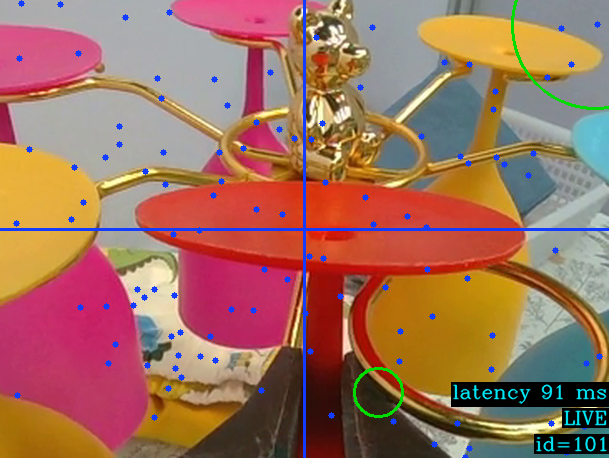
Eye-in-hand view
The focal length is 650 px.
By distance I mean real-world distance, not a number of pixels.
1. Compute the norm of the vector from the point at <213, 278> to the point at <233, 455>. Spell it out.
Twenty-five centimetres
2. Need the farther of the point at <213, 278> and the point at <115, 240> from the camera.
The point at <115, 240>
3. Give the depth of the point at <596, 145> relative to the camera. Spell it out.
Eighteen centimetres
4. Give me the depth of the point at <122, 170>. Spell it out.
Sixty-two centimetres
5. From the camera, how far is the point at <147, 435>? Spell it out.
Forty-five centimetres
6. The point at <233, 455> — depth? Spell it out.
Eight centimetres
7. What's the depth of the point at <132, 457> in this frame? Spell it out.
Forty-five centimetres
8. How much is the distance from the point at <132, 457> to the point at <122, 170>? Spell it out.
Twenty-eight centimetres
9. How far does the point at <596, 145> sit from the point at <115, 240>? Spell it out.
Fifty-four centimetres
